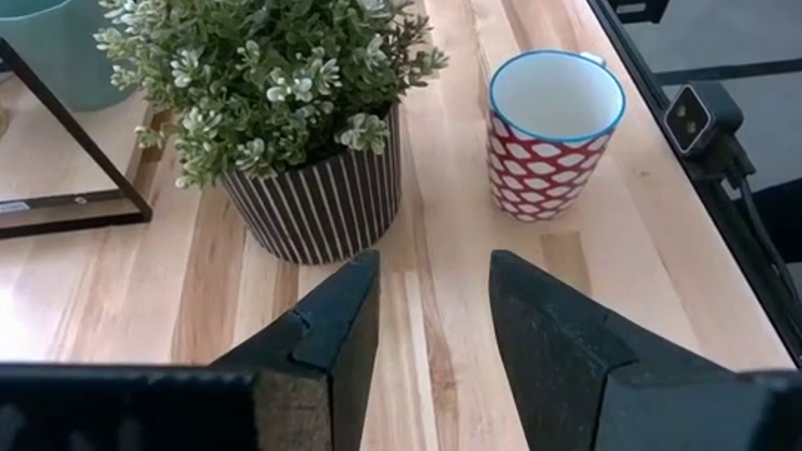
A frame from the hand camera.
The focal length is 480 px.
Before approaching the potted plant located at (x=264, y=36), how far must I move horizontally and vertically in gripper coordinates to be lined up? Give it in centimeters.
7.5 cm left; 4.6 cm up

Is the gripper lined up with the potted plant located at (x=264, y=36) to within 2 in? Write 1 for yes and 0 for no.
0

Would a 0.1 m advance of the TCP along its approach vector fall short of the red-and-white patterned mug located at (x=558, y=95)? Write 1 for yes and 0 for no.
1

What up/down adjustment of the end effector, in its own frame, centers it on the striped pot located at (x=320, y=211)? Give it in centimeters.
6.3 cm down

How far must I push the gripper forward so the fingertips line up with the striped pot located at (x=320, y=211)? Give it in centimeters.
approximately 18.6 cm

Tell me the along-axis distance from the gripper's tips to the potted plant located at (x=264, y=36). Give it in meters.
approximately 0.145 m

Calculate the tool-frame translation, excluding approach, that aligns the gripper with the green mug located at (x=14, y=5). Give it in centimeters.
31.6 cm left; 6.4 cm up

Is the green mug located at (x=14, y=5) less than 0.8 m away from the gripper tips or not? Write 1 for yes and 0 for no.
1

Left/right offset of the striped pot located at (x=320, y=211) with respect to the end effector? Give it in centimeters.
6.0 cm left

